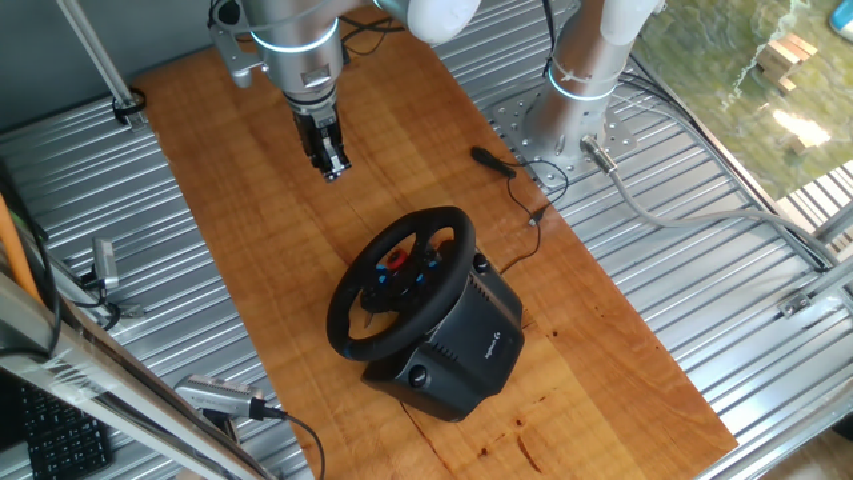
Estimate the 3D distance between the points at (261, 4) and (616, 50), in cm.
59.5
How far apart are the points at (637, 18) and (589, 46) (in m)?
0.083
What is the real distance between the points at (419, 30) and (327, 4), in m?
0.108
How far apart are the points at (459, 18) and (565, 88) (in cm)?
48.2
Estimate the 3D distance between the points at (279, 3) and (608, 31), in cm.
54.0
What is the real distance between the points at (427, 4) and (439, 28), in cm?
3.5
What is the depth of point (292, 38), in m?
0.664
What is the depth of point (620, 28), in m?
0.934
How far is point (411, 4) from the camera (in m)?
0.615
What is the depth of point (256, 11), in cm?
63.9
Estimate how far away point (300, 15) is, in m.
0.642
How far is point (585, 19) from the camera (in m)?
0.956
